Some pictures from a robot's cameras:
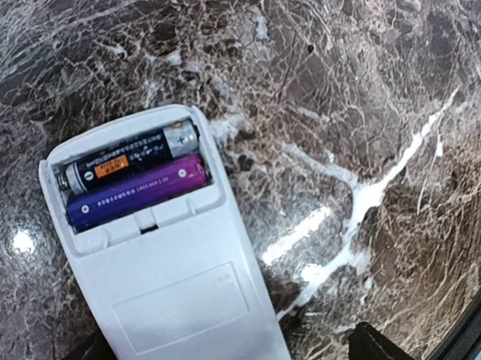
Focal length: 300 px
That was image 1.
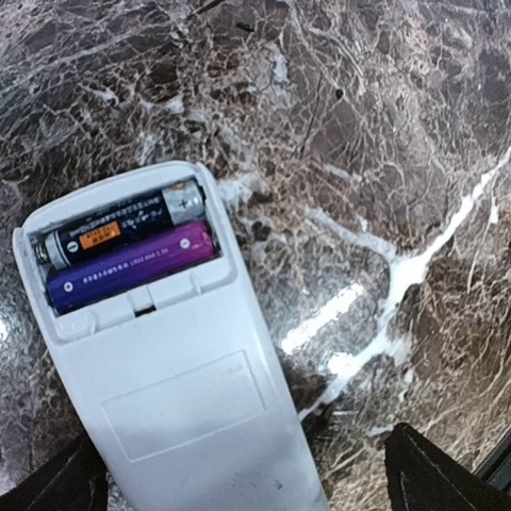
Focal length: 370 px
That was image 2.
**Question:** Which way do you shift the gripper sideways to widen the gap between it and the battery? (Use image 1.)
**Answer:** right

